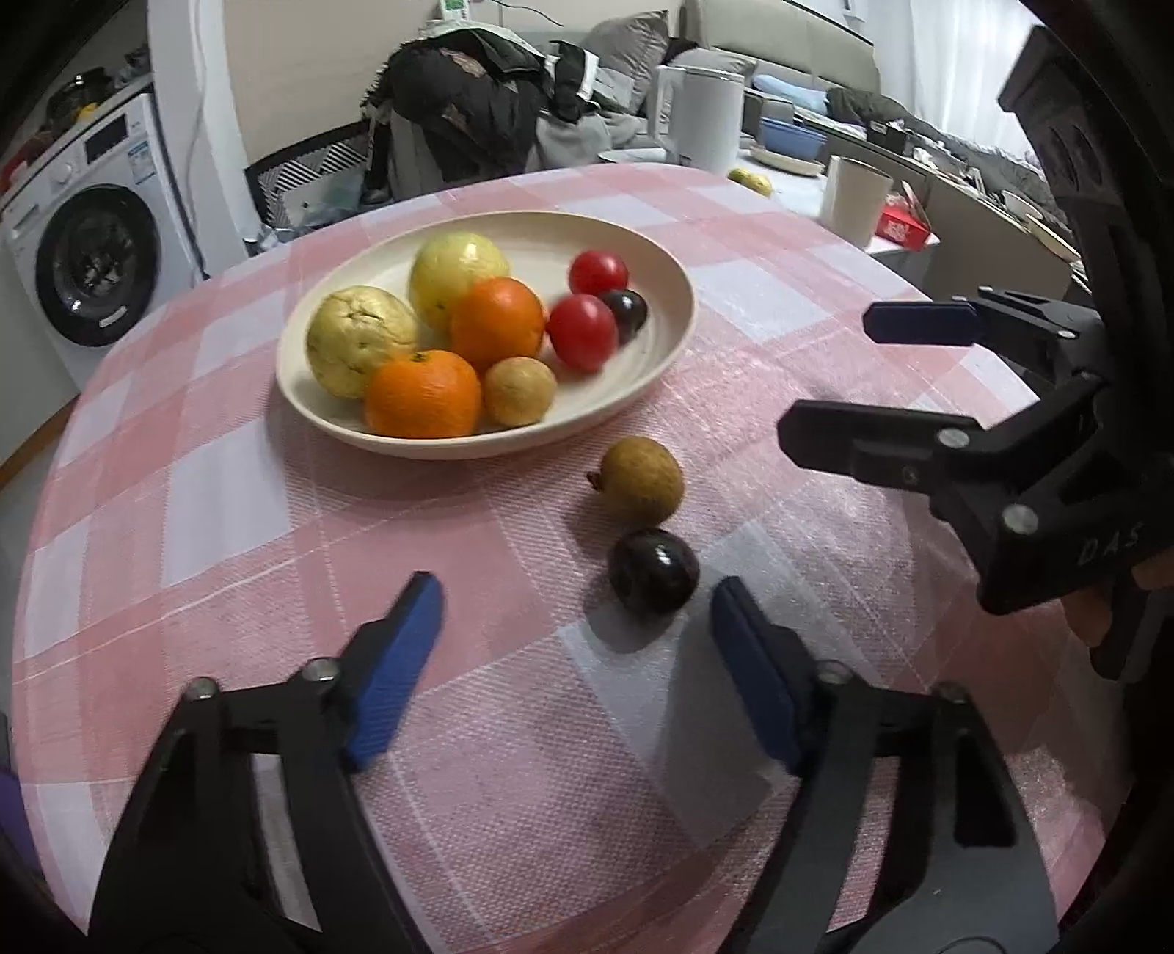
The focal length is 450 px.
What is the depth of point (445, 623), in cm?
14.0
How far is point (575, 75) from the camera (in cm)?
98.9
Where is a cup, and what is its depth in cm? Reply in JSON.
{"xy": [855, 197], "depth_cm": 53.0}
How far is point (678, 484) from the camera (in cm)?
14.8
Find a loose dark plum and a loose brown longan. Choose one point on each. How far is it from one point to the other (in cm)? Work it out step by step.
Loose dark plum: pixel (652, 571), depth ≈ 12.9 cm
Loose brown longan: pixel (642, 481), depth ≈ 14.5 cm
Difference in the image plane ≈ 2.6 cm
Depth difference = 14.5 − 12.9 = 1.6 cm
Straight-line distance = √(difference in the image plane² + depth difference²) = √(2.6² + 1.6²) = 3.1 cm
